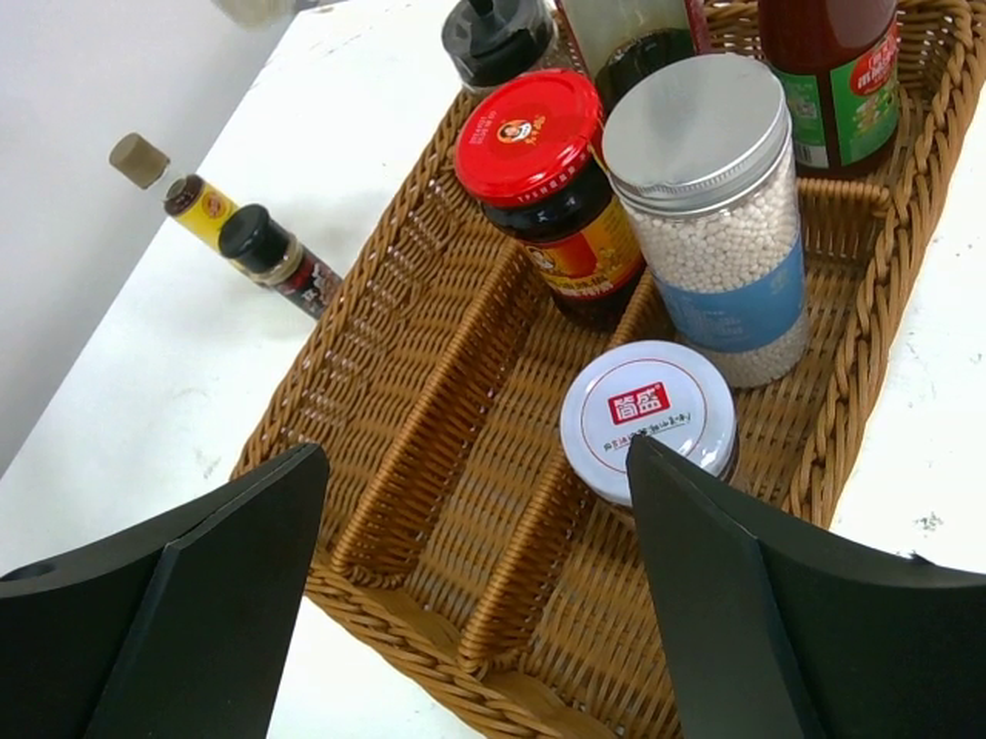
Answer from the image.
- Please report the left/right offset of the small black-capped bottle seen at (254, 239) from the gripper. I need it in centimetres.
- My estimate is 14.5 centimetres to the left.
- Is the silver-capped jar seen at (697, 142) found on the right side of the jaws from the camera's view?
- yes
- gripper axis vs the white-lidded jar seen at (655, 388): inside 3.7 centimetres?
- no
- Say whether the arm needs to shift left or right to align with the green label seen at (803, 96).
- Looks like right.
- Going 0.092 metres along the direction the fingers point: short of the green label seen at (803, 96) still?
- yes
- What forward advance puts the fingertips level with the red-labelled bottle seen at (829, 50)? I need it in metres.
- Approximately 0.183 metres.
